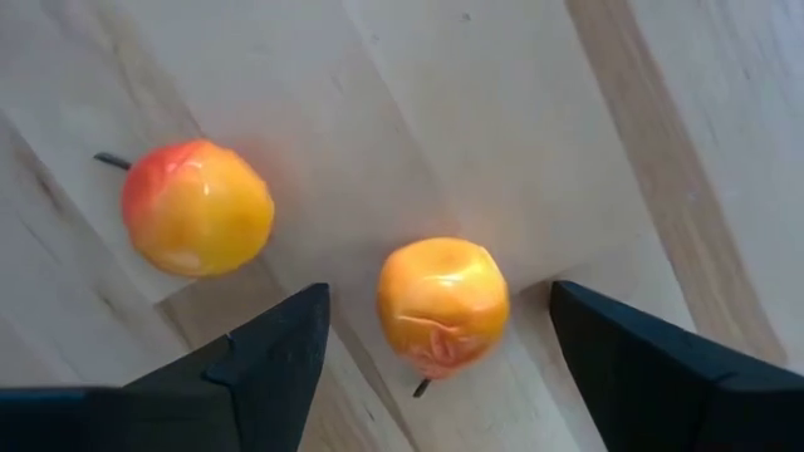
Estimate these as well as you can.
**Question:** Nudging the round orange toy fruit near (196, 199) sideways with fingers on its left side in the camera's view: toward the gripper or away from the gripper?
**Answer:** toward the gripper

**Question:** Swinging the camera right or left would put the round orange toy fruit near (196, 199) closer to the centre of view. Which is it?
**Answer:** left

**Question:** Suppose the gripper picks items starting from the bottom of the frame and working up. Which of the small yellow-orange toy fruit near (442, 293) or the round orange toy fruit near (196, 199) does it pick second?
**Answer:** the round orange toy fruit

